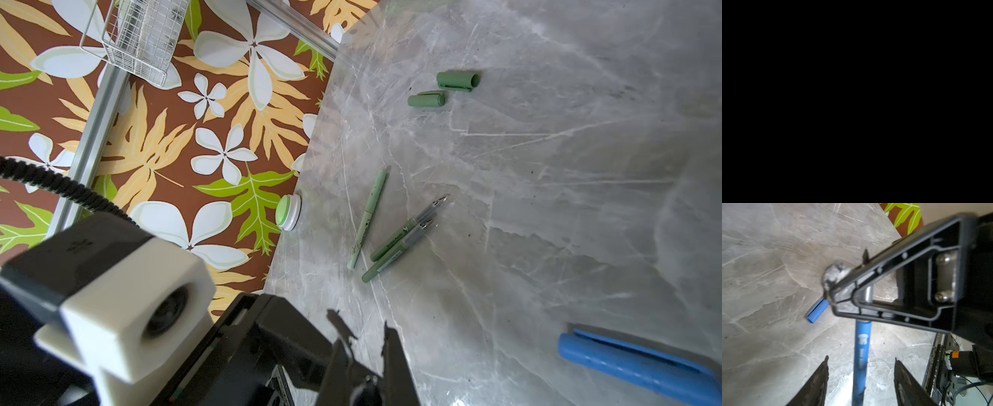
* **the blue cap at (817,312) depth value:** 197mm
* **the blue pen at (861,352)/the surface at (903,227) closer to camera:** The blue pen at (861,352)
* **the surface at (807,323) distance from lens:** 193mm
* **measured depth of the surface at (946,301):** 68mm
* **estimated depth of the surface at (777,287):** 188mm
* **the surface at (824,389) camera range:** 86mm
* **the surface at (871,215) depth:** 413mm
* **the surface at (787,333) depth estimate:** 176mm
